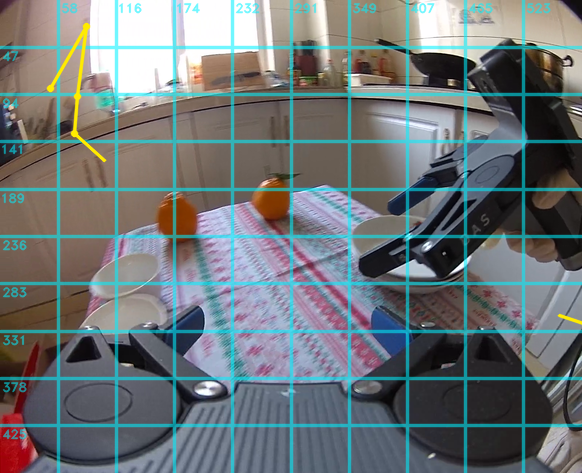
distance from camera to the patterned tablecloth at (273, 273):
39 cm
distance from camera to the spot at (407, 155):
97 cm
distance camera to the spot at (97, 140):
83 cm
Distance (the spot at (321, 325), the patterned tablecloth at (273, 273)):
12 cm
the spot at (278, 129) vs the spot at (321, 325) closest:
the spot at (321, 325)
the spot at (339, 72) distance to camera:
131 cm
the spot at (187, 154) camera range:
104 cm
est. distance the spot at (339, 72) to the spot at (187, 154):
98 cm
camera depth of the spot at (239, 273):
40 cm
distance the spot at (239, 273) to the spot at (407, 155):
89 cm
